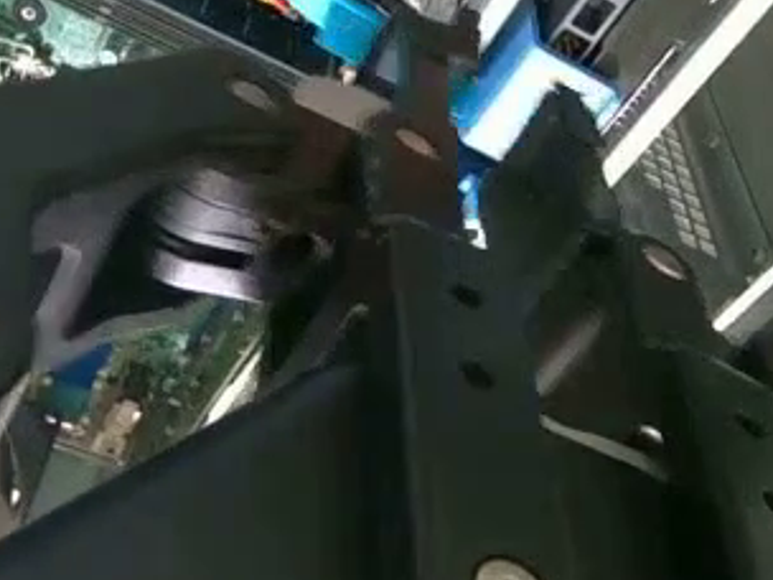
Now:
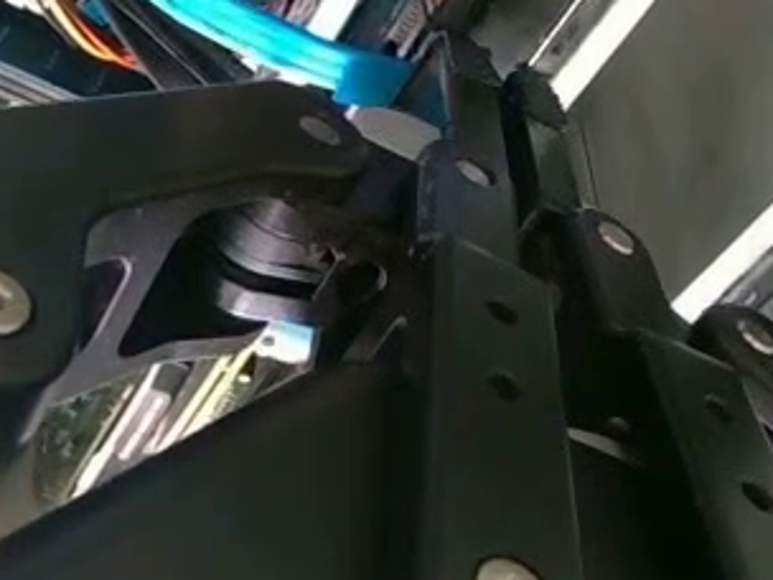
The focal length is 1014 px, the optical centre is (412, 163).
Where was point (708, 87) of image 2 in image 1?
out of view
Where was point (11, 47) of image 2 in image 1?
out of view
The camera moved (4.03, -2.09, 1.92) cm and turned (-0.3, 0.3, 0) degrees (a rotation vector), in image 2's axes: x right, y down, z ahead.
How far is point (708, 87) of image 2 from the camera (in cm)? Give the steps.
Match in image 1: out of view, so can't triangulate
Estimated depth ~ 24.3 cm
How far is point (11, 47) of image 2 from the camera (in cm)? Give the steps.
Match in image 1: out of view, so can't triangulate
Estimated depth ~ 29.7 cm
